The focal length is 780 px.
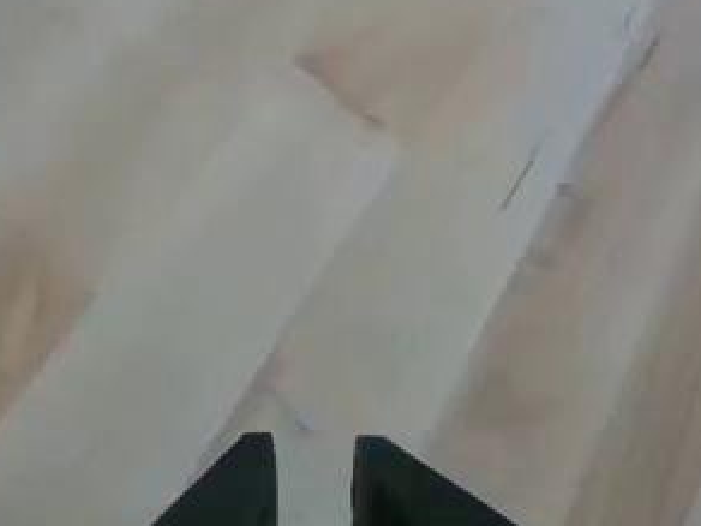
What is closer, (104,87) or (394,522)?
(394,522)

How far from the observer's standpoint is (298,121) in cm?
23.8

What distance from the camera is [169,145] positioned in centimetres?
22.5

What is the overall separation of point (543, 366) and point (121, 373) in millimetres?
123

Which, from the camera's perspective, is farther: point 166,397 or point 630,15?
point 630,15

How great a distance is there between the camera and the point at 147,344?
202mm

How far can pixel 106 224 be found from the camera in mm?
211

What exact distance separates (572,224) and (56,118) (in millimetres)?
163

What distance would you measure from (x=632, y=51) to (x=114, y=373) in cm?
21.9

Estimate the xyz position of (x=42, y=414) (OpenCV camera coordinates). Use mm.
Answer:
(-77, 38, 184)

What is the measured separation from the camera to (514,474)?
8.69 inches

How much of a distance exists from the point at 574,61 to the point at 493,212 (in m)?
0.073

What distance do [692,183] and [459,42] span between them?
3.77 inches

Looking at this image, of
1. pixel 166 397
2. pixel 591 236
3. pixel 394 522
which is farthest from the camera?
pixel 591 236

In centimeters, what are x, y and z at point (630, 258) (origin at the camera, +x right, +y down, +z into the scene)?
(8.9, -0.1, 26.6)

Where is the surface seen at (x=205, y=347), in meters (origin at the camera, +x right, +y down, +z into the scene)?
(-0.040, 0.023, 0.207)

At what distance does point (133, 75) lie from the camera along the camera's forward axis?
0.233m

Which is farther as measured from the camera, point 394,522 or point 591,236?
point 591,236

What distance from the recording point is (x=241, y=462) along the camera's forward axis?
92 mm

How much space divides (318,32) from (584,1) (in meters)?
0.107

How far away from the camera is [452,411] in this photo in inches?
8.67

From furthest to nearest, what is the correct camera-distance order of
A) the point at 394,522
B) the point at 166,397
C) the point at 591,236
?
the point at 591,236 → the point at 166,397 → the point at 394,522

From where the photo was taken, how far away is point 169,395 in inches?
7.86
